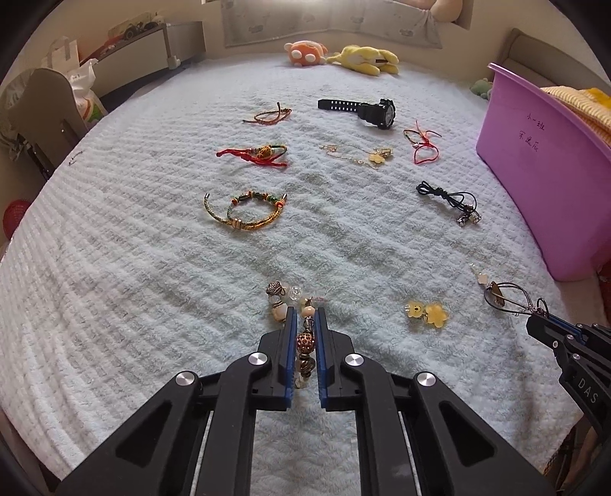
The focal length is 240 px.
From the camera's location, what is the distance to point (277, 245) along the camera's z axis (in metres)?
0.185

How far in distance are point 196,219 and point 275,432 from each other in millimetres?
187

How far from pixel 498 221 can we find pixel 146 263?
1.277 feet

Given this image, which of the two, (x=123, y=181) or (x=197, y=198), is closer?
(x=197, y=198)

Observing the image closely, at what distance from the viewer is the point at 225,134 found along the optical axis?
0.981 feet

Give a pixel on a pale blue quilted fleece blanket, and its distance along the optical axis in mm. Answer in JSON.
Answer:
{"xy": [134, 286], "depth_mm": 159}

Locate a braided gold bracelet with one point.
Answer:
(244, 210)

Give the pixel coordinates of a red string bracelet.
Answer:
[256,155]

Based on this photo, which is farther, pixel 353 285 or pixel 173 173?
pixel 173 173

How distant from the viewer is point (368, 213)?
0.210m

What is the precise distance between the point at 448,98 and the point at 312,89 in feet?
1.636

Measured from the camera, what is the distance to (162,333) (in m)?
0.140

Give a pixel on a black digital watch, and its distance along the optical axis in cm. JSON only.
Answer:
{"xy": [363, 111], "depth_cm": 31.1}

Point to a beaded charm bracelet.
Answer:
(304,340)

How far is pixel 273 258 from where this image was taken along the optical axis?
0.180 metres

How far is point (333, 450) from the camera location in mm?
104

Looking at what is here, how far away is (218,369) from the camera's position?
13.1cm

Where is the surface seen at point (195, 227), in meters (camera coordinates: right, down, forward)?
(-0.101, -0.025, 0.196)

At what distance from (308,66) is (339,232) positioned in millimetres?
714

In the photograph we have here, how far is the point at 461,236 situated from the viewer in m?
0.199

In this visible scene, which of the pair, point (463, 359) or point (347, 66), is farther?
point (347, 66)

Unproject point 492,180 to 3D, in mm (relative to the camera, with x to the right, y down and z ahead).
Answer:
(299, -120, 273)

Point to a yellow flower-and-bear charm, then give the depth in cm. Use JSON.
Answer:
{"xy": [428, 313], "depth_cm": 15.7}
